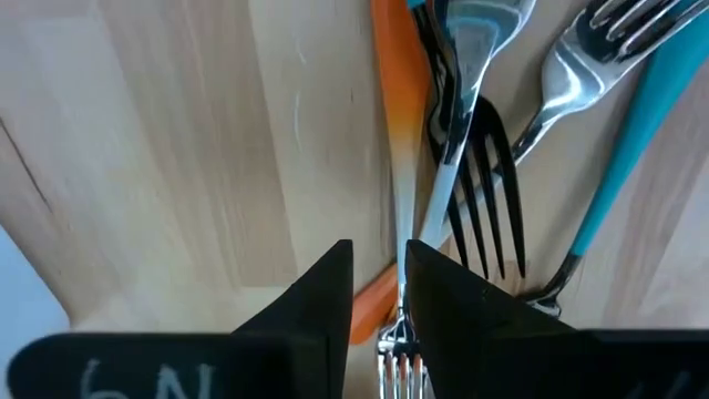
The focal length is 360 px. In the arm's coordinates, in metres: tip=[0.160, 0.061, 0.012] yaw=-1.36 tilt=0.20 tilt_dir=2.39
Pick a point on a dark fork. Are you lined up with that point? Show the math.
Dark fork: at (481, 131)
Spot straight below the gripper: (392, 223)
Error right in the picture ≈ 0.024 m
Error up in the picture ≈ 0.036 m
Picture right, in the arm's axes = (cos(yaw), sin(yaw)) = (cos(-1.36), sin(-1.36)) = (0.209, -0.978)
Picture up, in the arm's axes = (-sin(yaw), cos(yaw)) = (0.978, 0.209)
Move = error right × picture right + error up × picture up = 0.024 × (0.209, -0.978) + 0.036 × (0.978, 0.209) = (0.040, -0.016) m
Target = tip + move = (0.160, 0.061) + (0.040, -0.016) = (0.200, 0.045) m
Length of the move = √(0.040² + (-0.016)²) = 0.043 m
Lined up (within 0.02 m)? 0.043 ≥ 0.02, so no
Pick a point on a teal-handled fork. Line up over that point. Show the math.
Teal-handled fork: at (635, 132)
Spot straight below the gripper: (392, 223)
Error right in the picture ≈ 0.068 m
Error up in the picture ≈ 0.037 m
Picture right, in the arm's axes = (cos(yaw), sin(yaw)) = (cos(-1.36), sin(-1.36)) = (0.209, -0.978)
Picture up, in the arm's axes = (-sin(yaw), cos(yaw)) = (0.978, 0.209)
Move = error right × picture right + error up × picture up = 0.068 × (0.209, -0.978) + 0.037 × (0.978, 0.209) = (0.050, -0.059) m
Target = tip + move = (0.160, 0.061) + (0.050, -0.059) = (0.210, 0.002) m
Length of the move = √(0.050² + (-0.059)²) = 0.077 m
Already lined up (within 0.02 m)? 0.077 ≥ 0.02, so no
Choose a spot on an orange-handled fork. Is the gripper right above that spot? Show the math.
Orange-handled fork: at (400, 122)
Spot straight below the gripper: (392, 223)
Error right in the picture ≈ 0.001 m
Error up in the picture ≈ 0.038 m
Picture right, in the arm's axes = (cos(yaw), sin(yaw)) = (cos(-1.36), sin(-1.36)) = (0.209, -0.978)
Picture up, in the arm's axes = (-sin(yaw), cos(yaw)) = (0.978, 0.209)
Move = error right × picture right + error up × picture up = 0.001 × (0.209, -0.978) + 0.038 × (0.978, 0.209) = (0.037, 0.007) m
Target = tip + move = (0.160, 0.061) + (0.037, 0.007) = (0.197, 0.068) m
Length of the move = √(0.037² + 0.007²) = 0.038 m
Lined up (within 0.02 m)? 0.038 ≥ 0.02, so no
